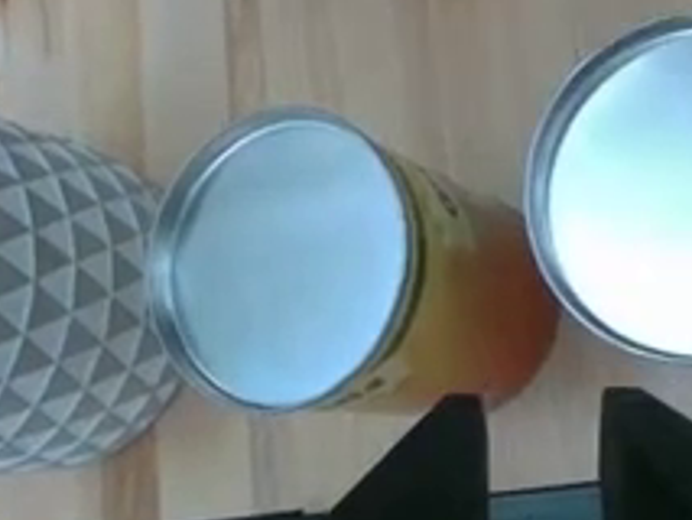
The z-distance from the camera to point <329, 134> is 23.6 centimetres.
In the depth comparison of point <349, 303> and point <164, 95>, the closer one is point <349, 303>.
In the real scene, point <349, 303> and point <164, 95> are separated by 24.7 centimetres, point to point.
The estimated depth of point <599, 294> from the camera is 20.4 centimetres.
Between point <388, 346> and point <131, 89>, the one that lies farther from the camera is point <131, 89>.
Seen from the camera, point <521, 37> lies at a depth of 36.8 centimetres.
